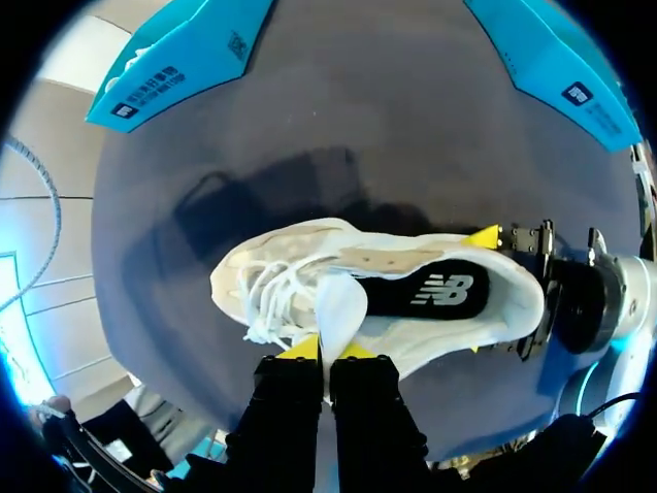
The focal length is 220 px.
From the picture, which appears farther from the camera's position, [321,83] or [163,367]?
[163,367]

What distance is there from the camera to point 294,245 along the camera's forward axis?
0.551 feet

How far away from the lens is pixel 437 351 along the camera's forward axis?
0.421 ft

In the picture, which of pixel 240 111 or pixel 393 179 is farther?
pixel 240 111

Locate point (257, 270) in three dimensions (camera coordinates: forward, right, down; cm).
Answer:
(16.4, -5.6, 1.9)

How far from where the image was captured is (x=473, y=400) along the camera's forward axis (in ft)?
0.663

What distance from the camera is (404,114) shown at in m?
0.202

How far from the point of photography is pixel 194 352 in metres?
0.277

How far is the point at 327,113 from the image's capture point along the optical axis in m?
0.218

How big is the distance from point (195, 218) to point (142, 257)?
167 mm

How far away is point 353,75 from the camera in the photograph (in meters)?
0.208

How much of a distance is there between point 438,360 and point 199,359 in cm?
35.3

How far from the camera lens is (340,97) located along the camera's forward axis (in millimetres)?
213

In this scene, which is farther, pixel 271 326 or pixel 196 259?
pixel 196 259

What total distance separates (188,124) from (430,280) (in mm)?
395

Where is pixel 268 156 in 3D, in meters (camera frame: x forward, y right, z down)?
(0.233, -0.069, -0.105)

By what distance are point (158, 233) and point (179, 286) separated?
9.7cm
